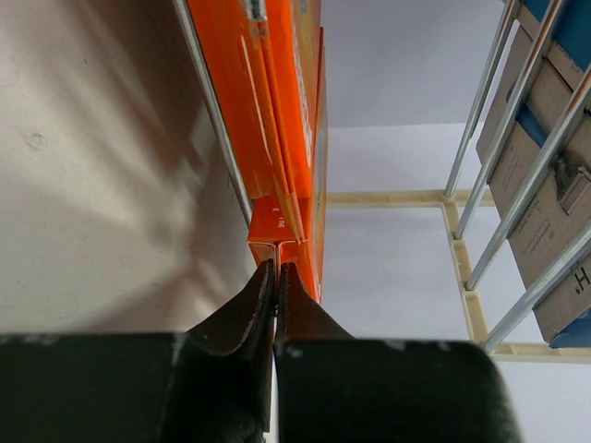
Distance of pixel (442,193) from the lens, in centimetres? 41.1 cm
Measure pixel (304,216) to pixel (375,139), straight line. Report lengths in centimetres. 48.4 cm
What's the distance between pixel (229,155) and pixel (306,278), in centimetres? 6.6 cm
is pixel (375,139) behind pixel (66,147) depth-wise yes
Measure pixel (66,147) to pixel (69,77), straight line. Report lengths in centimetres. 1.8 cm
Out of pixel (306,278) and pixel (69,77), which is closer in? pixel (69,77)
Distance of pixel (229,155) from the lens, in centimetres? 11.8 cm
